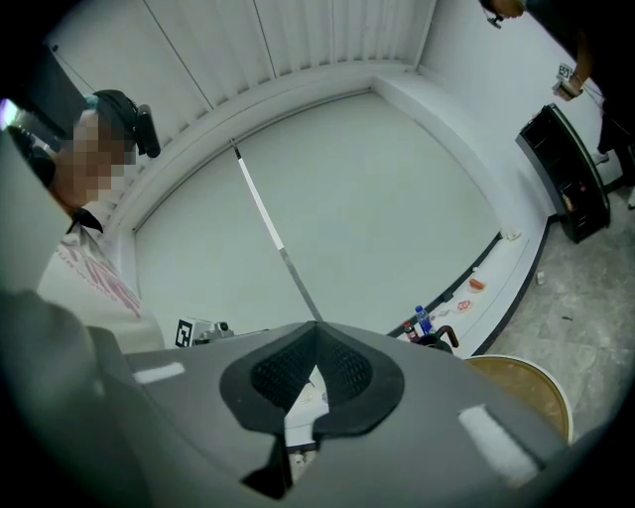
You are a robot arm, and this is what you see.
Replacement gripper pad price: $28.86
Tell me if point (334, 117) is farther away than point (369, 272).
yes
Estimate how far from the lens point (224, 160) is. No need to be exact.
From where the picture was taken, point (224, 160) is about 1198 millimetres away.
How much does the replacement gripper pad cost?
The replacement gripper pad costs $28.86.
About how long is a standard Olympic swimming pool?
A standard Olympic swimming pool is 50 metres long.
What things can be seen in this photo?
Two people, a gripper, a headset, a blue bottle, a black cabinet-like object, a round stool or table
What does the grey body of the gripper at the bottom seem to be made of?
Plastic
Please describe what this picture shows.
A wide-angle view over a grey and black gripper shows a white-walled room with a person wearing a headset on the left, another person at the upper right, and a few small items along a ledge.
Tell me the distance from the viewpoint to the point at (441, 344). No need to be exact.
As far as I can tell, the point at (441, 344) is 335 millimetres from the camera.
